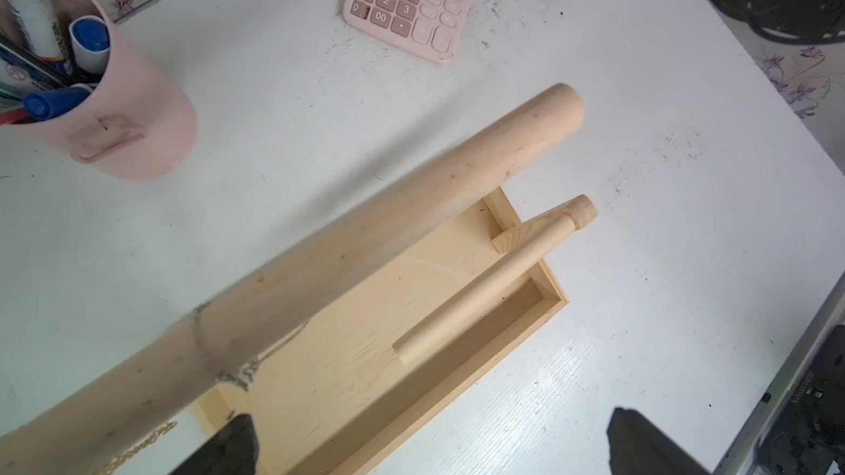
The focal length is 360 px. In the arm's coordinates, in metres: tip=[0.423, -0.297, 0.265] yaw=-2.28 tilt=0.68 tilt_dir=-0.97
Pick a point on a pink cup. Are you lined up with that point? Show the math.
Pink cup: pixel (130, 131)
Going straight down, the gripper lands at: (399, 360)
Gap right in the image ~ -0.180 m
Gap up in the image ~ 0.137 m
Image right, in the arm's axes = (cos(yaw), sin(yaw)) = (cos(-2.28), sin(-2.28)) = (-0.651, -0.759)
Image up, in the arm's axes = (-sin(yaw), cos(yaw)) = (0.759, -0.651)
Move = gap right * image right + gap up * image up = -0.180 * (-0.651, -0.759) + 0.137 * (0.759, -0.651) = (0.221, 0.047) m
Goal = tip + move = (0.423, -0.297) + (0.221, 0.047) = (0.644, -0.250) m
Distance to move = sqrt(0.221**2 + 0.047**2) = 0.226 m
Lined up (within 0.02 m)? 0.226 >= 0.02, so no
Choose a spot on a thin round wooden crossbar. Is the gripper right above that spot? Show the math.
Thin round wooden crossbar: pixel (26, 467)
Going straight down, the gripper lands at: (399, 360)
Gap right in the image ~ -0.093 m
Gap up in the image ~ -0.004 m
Image right, in the arm's axes = (cos(yaw), sin(yaw)) = (cos(-2.28), sin(-2.28)) = (-0.651, -0.759)
Image up, in the arm's axes = (-sin(yaw), cos(yaw)) = (0.759, -0.651)
Move = gap right * image right + gap up * image up = -0.093 * (-0.651, -0.759) + (-0.004) * (0.759, -0.651) = (0.058, 0.073) m
Goal = tip + move = (0.423, -0.297) + (0.058, 0.073) = (0.481, -0.224) m
Distance to move = sqrt(0.058**2 + 0.073**2) = 0.093 m
Lined up (within 0.02 m)? 0.093 >= 0.02, so no
